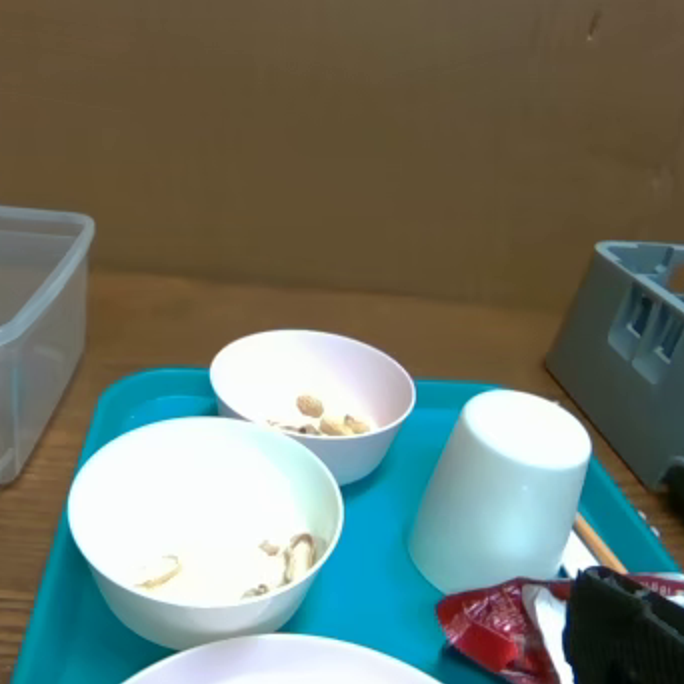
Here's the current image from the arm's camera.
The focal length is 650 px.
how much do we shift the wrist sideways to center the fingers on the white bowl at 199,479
Relative to the jaws, the side-to-side position of the white bowl at 199,479 is 30mm to the left.
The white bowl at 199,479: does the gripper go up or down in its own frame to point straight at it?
In the gripper's frame, pointing straight at the white bowl at 199,479 requires the gripper to move down.
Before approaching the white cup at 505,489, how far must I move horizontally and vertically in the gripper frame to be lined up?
In the gripper's frame, pointing the fingers straight at the white cup at 505,489 calls for a shift of 106mm to the right and 99mm down.
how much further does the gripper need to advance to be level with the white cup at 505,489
For the fingertips to be even with the white cup at 505,489, the arm must advance 156mm.
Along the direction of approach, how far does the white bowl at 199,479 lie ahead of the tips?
The forward offset of the white bowl at 199,479 from the gripper's fingertips along the gripper's pointing direction is 196mm.
